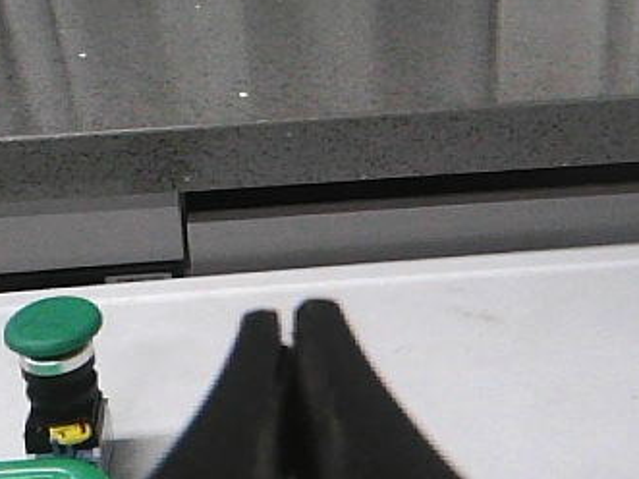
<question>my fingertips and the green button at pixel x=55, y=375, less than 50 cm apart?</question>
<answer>Yes.</answer>
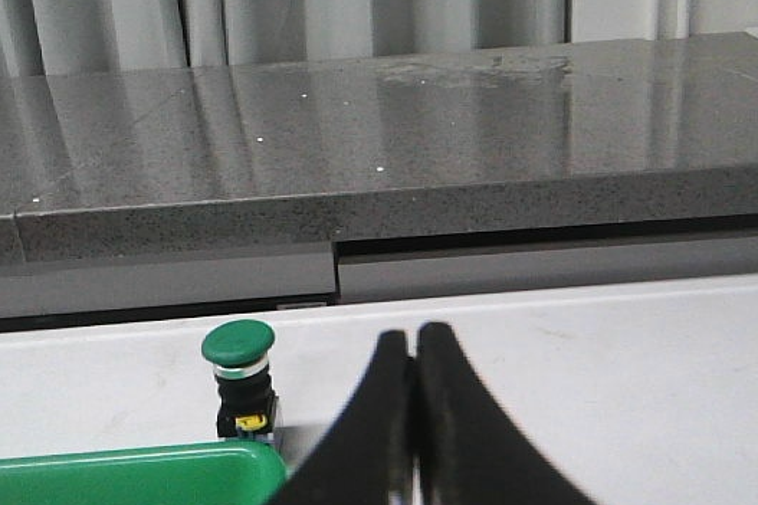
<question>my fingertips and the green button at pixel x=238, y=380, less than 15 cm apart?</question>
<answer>No.</answer>
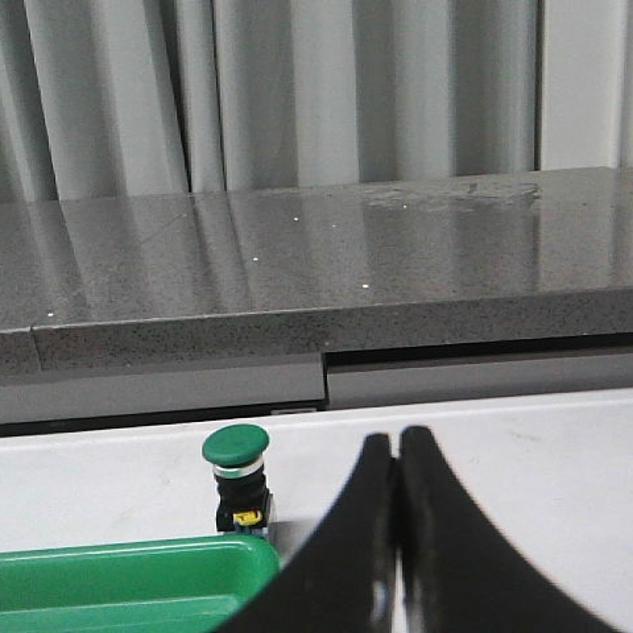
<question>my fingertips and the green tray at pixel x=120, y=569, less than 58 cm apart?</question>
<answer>Yes.</answer>
